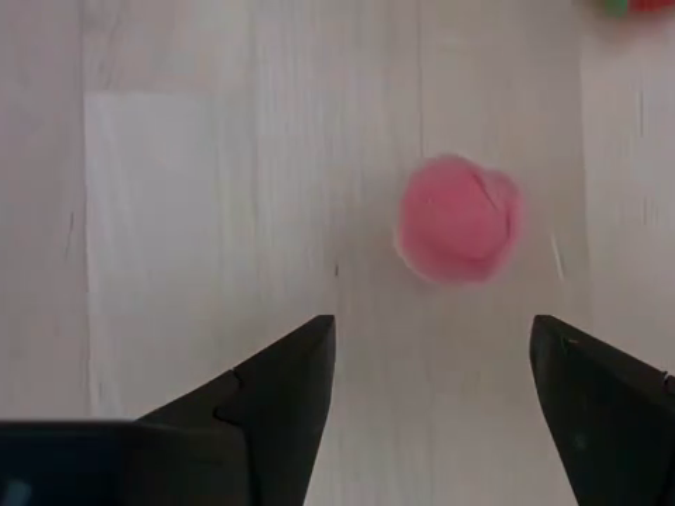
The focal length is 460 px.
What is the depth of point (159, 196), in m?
0.126
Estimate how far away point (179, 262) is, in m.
0.126
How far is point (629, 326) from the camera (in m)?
0.130
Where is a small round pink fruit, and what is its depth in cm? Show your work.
Position in the image: (461, 205)
Endpoints: (439, 281), (477, 165)
Size in pixels = √((477 − 439)² + (281 − 165)²) = 122 px
Physical size ≈ 3.0 cm
Distance = focal length × physical size / size in pixels = 460 × 3.0 / 122 = 11.3 cm
